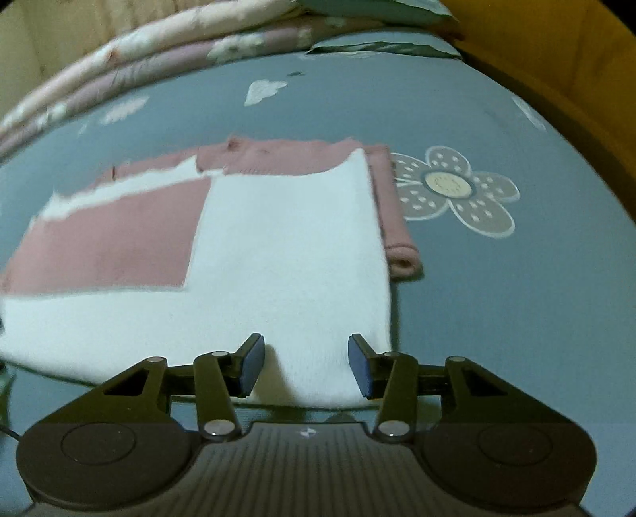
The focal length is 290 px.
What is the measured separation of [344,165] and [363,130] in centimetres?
13.0

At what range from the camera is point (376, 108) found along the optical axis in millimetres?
380

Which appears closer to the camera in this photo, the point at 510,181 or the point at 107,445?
the point at 107,445

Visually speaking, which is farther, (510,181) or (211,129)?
(211,129)

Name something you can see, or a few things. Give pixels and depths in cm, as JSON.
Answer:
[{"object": "printed flower", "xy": [449, 187], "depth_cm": 26.6}, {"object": "rolled pink sleeve", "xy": [398, 239], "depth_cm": 19.5}]

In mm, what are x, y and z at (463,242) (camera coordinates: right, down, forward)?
(130, -26, 223)

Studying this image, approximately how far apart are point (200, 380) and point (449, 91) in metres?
0.590

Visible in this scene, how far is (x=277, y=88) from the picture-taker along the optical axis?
1.512 ft

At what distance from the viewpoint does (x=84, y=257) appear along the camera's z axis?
0.217 meters

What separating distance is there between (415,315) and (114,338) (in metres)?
0.204

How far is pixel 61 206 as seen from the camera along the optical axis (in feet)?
0.920

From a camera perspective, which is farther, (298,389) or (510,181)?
(510,181)

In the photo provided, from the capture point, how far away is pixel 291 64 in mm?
574

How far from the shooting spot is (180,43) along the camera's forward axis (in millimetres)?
639

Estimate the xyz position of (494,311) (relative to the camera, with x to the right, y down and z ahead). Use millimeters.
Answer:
(135, 28, 182)

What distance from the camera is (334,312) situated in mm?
157

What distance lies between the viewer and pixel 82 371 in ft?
0.502

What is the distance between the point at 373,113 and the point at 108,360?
42.2 centimetres
